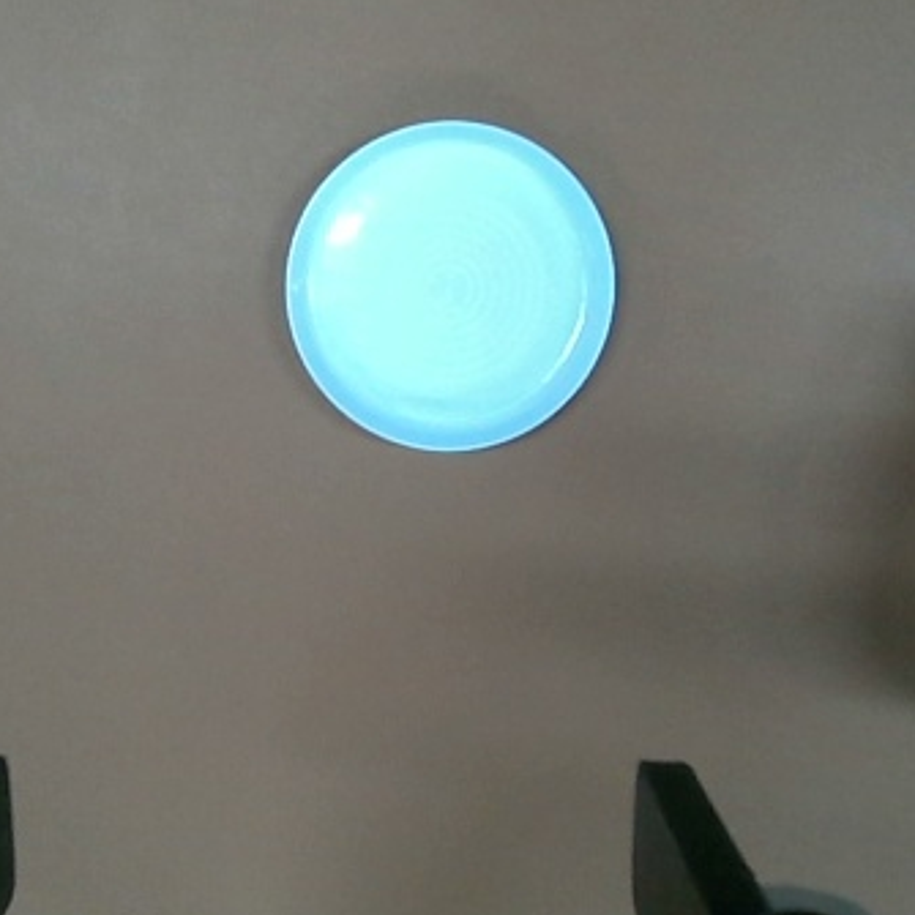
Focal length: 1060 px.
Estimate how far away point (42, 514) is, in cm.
64.2
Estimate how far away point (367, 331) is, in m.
0.615
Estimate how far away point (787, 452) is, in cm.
62.4
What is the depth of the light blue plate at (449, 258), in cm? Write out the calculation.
Physical span ≈ 18.6 cm
Edges: (450, 121), (450, 449)
Apparent span = 449 − 121 = 328 px
Depth = focal length × physical span / apparent span = 1060 × 18.6 / 328 = 60.1 cm
